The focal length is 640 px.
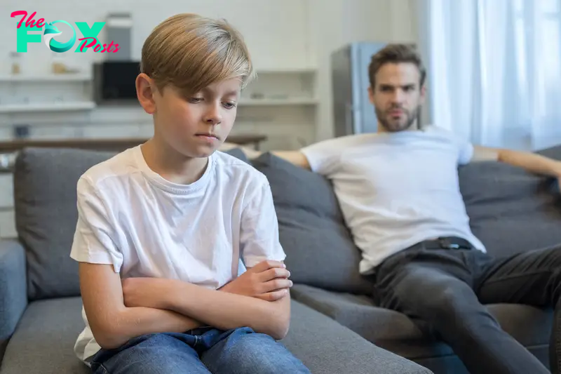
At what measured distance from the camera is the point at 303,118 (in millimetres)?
6047

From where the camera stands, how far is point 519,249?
216 centimetres

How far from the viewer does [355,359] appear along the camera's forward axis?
121cm

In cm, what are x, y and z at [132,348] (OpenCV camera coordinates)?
(-25, 28, 109)

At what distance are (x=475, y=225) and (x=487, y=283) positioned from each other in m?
0.39

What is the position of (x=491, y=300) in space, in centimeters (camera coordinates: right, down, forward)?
(63, 34, 189)

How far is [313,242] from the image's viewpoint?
207cm

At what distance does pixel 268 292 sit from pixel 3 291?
2.51 ft

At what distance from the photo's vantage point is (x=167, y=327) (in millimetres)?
1145

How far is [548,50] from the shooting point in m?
3.04

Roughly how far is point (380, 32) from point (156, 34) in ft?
14.5

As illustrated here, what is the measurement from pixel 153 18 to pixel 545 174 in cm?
434

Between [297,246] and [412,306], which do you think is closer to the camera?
[412,306]

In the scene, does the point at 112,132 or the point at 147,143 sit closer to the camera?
the point at 147,143

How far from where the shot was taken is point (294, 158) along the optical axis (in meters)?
2.30

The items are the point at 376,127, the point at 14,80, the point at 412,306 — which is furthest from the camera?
the point at 14,80

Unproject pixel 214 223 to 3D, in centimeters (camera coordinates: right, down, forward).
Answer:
(-13, 7, 125)

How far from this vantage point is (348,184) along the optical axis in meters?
2.20

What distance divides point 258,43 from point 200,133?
16.6ft

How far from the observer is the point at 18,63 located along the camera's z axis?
559 centimetres

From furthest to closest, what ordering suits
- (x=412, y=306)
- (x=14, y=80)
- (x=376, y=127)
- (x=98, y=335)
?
(x=14, y=80) > (x=376, y=127) > (x=412, y=306) > (x=98, y=335)

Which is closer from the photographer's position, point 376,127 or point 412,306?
point 412,306

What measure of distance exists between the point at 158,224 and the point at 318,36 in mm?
4881
